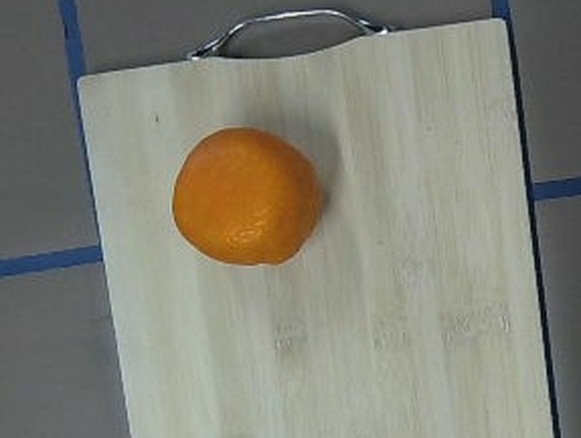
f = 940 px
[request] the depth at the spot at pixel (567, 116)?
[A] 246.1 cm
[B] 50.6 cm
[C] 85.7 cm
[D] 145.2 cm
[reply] [B]
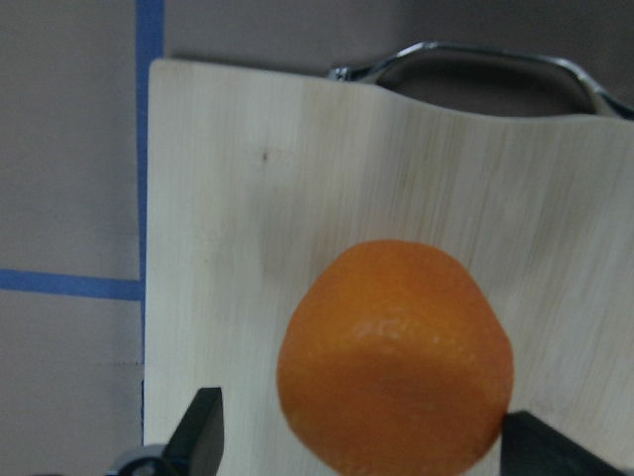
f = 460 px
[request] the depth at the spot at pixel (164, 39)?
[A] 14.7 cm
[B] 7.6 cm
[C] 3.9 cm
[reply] [A]
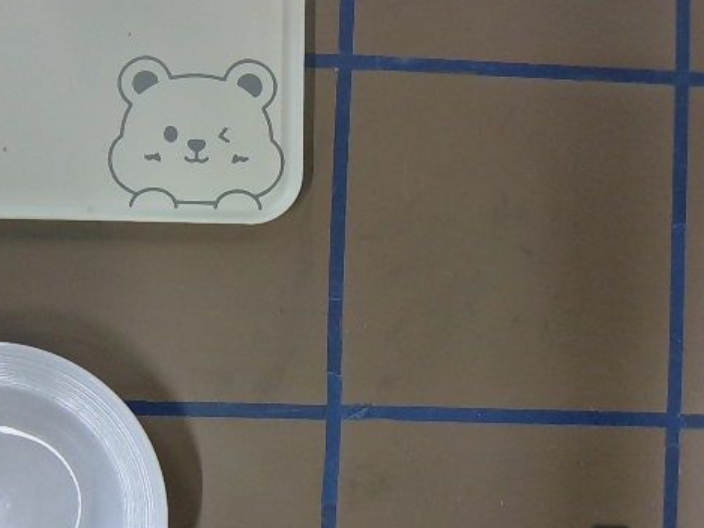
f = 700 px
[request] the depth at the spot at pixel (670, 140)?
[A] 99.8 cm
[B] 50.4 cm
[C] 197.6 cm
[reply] [B]
